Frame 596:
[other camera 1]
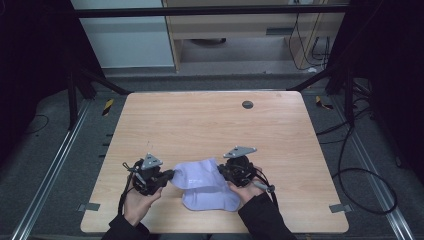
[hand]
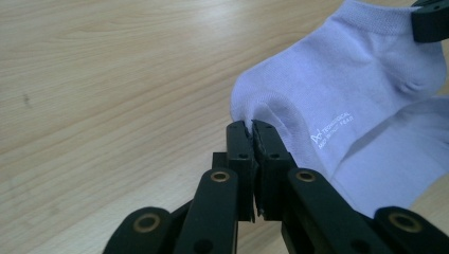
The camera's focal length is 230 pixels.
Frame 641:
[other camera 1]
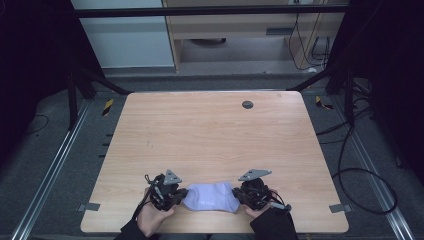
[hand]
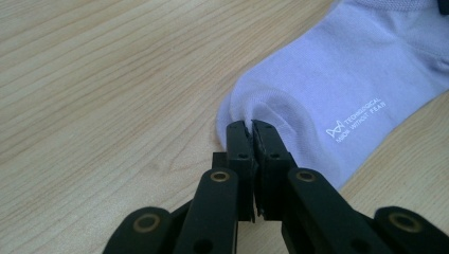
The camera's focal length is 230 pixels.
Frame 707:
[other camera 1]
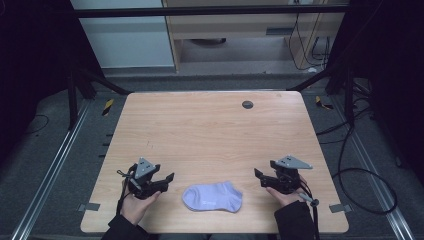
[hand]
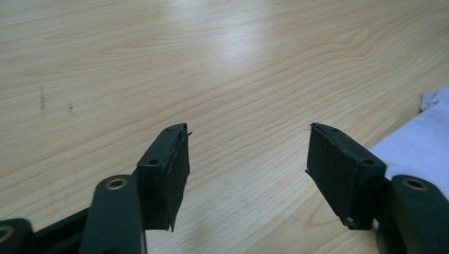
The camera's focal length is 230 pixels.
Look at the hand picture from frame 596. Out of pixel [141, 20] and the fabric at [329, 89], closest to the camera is the fabric at [329, 89].
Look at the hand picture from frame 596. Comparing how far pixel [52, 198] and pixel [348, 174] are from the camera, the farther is pixel [348, 174].
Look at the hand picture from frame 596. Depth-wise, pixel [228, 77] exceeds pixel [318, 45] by 7 centimeters.
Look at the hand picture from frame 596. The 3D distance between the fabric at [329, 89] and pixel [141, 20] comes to 21 centimeters.
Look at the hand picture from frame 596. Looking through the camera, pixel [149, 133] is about 18 centimeters away.
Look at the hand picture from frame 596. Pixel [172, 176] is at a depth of 17 centimeters.
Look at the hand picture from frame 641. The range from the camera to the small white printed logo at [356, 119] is 13 centimeters.
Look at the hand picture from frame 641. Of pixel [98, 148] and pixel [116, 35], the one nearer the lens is pixel [98, 148].
